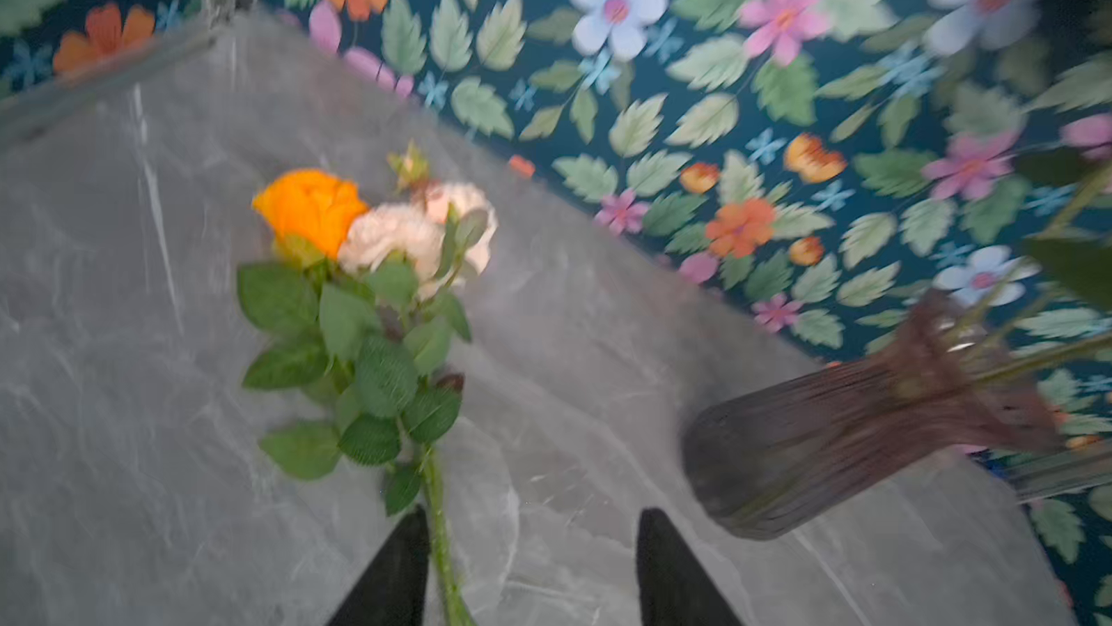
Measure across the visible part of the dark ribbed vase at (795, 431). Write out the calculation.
Physical span ≈ 20.9 cm
Edges: (684, 466), (969, 377)
Span in the image = sqrt((969 - 684)^2 + (466 - 377)^2) = 299 px
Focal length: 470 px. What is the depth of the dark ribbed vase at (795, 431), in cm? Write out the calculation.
Depth = focal length * physical span / span in the image = 470 * 20.9 / 299 = 32.9 cm
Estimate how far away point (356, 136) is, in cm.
44.3
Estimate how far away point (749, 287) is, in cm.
59.7
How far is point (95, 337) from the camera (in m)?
0.260
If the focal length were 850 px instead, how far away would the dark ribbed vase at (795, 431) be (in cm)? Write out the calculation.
Depth = focal length * physical span / span in the image = 850 * 20.9 / 299 = 59.4 cm
